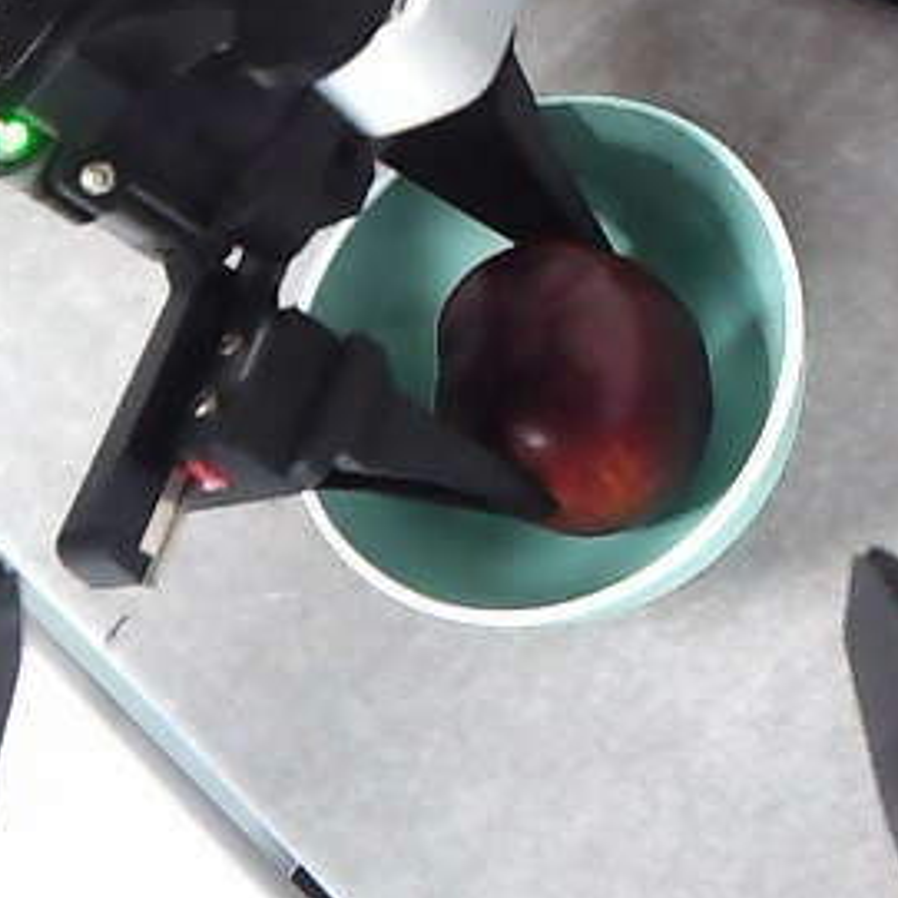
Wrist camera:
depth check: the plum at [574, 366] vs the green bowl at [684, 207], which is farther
green bowl

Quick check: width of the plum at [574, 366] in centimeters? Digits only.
6.2

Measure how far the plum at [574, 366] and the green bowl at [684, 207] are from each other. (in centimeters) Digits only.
6.3

